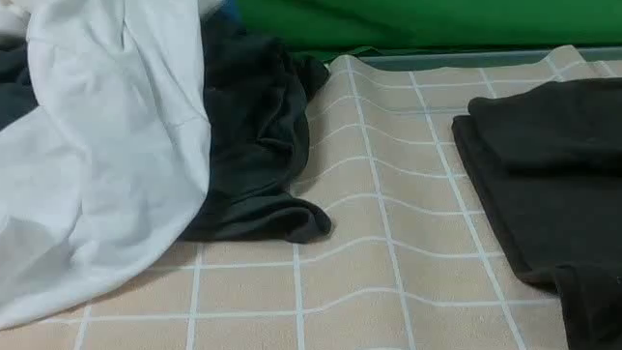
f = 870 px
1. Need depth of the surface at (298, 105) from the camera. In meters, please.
0.517 meters
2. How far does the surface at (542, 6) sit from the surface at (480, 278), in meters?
0.282 meters
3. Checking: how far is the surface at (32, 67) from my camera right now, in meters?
0.444 meters
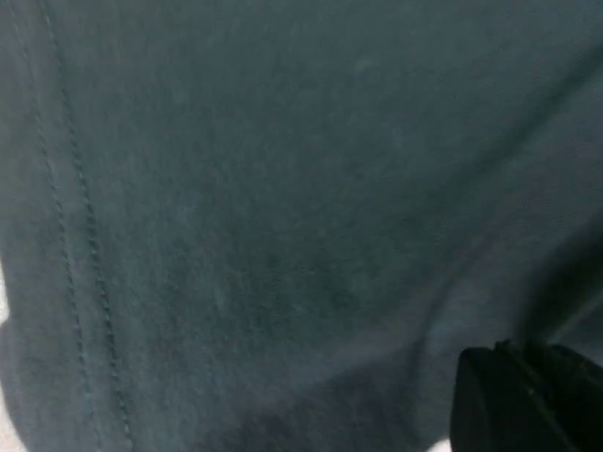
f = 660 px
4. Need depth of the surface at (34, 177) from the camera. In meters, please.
0.138 meters
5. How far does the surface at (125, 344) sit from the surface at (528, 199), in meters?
0.093 meters
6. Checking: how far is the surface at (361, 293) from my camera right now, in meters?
0.147 meters
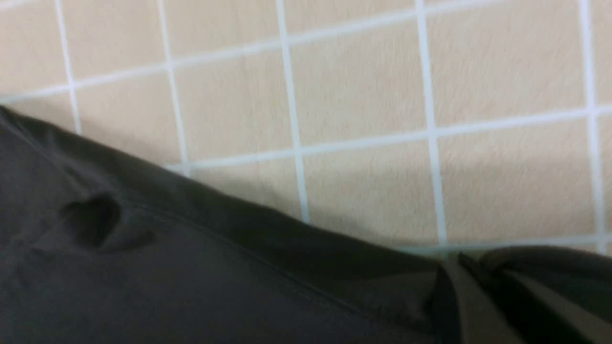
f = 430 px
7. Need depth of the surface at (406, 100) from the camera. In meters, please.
0.150 meters
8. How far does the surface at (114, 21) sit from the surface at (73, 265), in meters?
0.105 meters
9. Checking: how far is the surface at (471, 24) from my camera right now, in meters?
0.142 meters
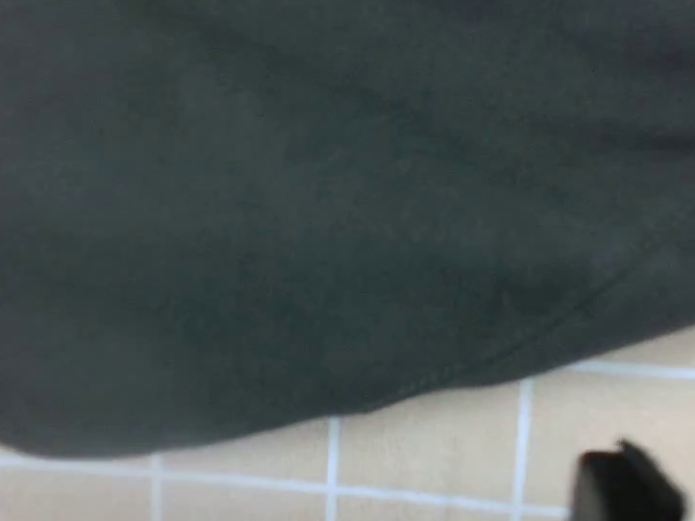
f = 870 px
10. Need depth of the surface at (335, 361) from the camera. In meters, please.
0.221 meters
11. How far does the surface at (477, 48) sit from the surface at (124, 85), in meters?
0.086 meters
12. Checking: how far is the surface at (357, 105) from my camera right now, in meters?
0.211 meters
